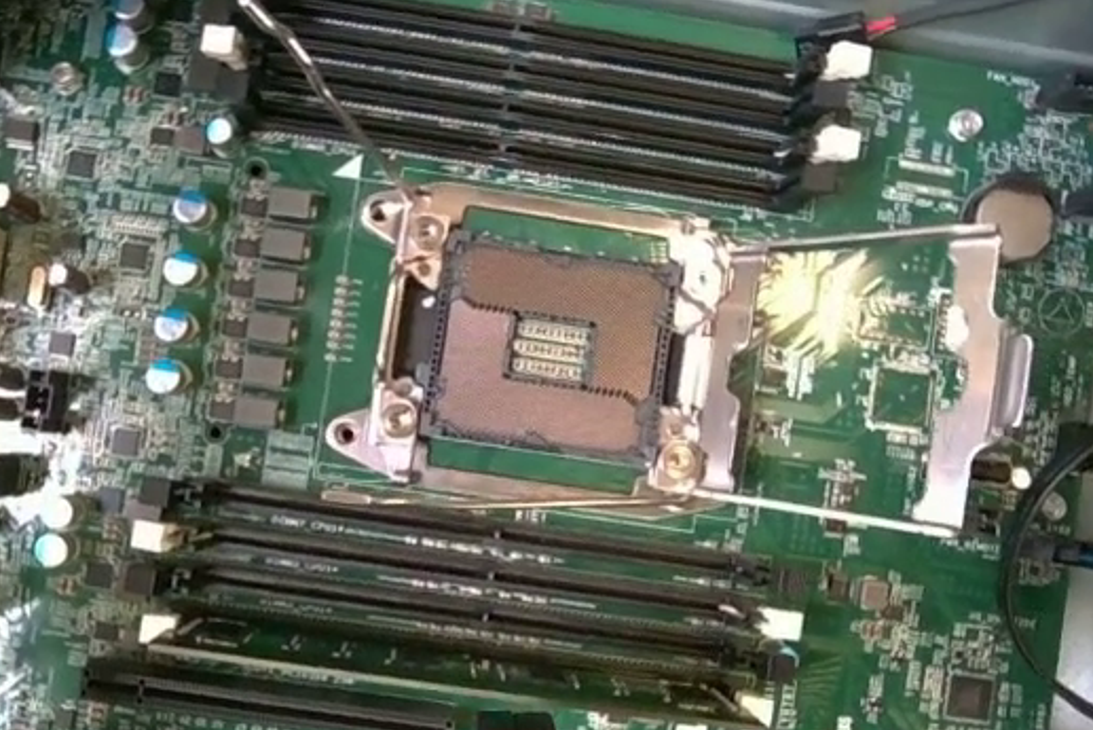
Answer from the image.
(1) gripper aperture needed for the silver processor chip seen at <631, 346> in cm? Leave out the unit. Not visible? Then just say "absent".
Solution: absent
